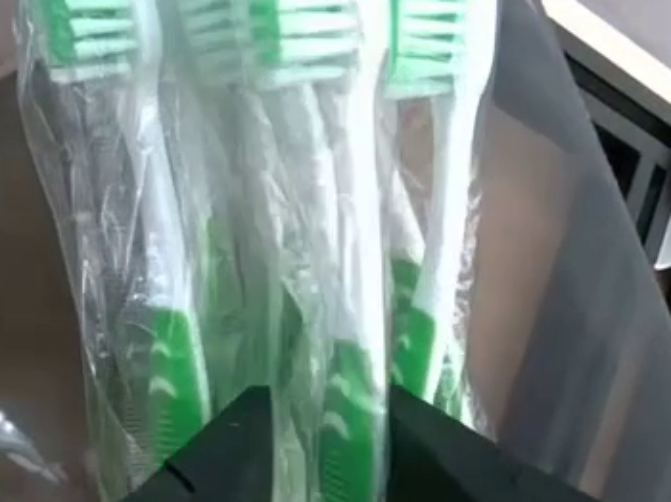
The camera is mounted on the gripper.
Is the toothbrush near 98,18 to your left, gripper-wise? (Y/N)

Y

